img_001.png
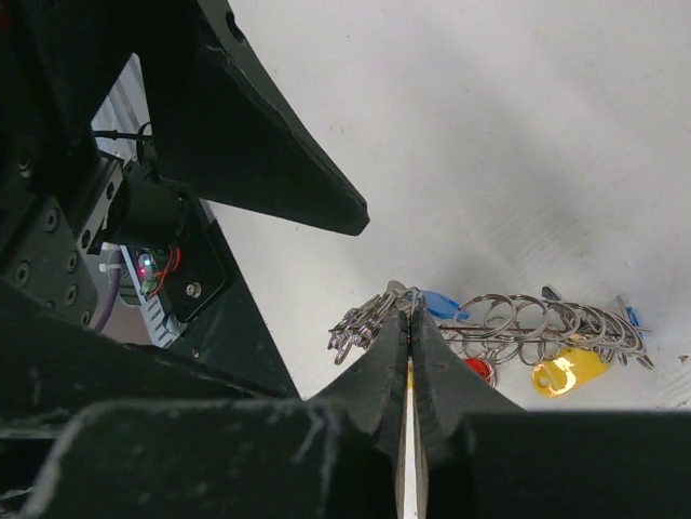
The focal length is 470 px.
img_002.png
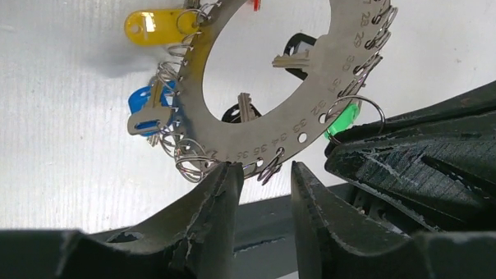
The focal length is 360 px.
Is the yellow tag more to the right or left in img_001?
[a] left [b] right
[b] right
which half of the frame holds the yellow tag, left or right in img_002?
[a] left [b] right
[a] left
